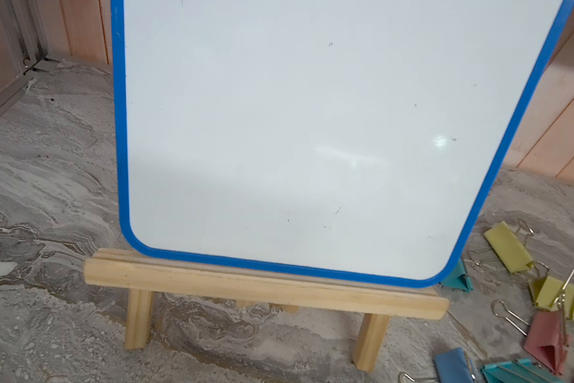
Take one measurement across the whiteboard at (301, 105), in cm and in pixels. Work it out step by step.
Physical size ≈ 20.9 cm
Endpoints: (116, 105), (526, 105)
Size in the image = 526 − 116 = 410 px
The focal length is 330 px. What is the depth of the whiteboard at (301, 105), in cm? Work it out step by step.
Distance from the camera = focal length × physical size ÷ size in the image = 330 × 20.9 ÷ 410 = 16.8 cm
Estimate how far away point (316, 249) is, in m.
0.202
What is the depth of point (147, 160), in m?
0.173
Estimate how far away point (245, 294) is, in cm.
19.5
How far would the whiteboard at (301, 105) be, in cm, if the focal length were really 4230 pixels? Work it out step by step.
Distance from the camera = focal length × physical size ÷ size in the image = 4230 × 20.9 ÷ 410 = 215.6 cm
